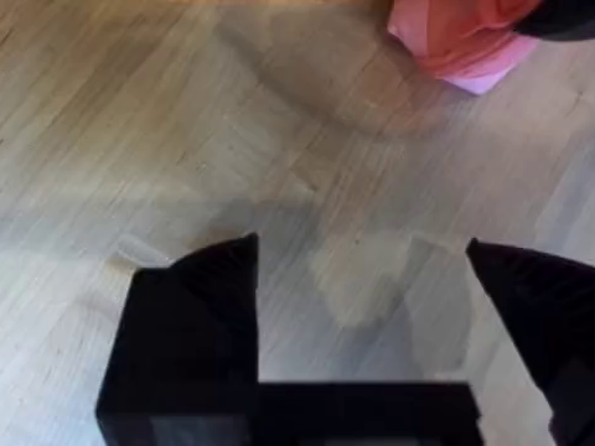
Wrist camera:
Q1. Give me the range from the camera to pixel <310, 342>.
A1. 9.0 inches

Q2. Give me the range from the camera to pixel <16, 262>.
A2. 7.8 inches

Q3. Give me the range from the camera to pixel <223, 187>.
A3. 9.0 inches

Q4. Give me the range from the camera to pixel <449, 156>.
A4. 10.5 inches

Q5. Give me the range from the camera to pixel <24, 201>.
A5. 7.9 inches

